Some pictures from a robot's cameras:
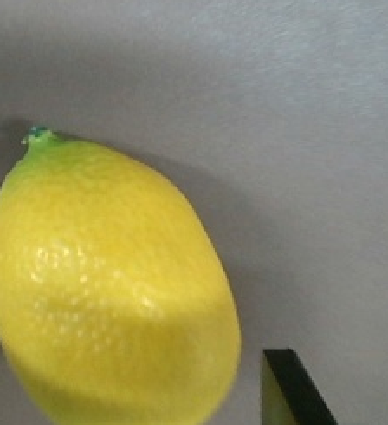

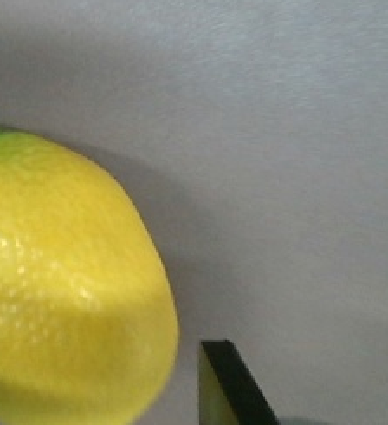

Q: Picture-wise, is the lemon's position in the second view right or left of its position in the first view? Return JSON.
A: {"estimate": "left"}
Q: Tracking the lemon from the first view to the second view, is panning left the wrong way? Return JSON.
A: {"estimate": "no"}
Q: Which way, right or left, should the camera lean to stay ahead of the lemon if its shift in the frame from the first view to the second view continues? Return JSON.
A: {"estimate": "left"}
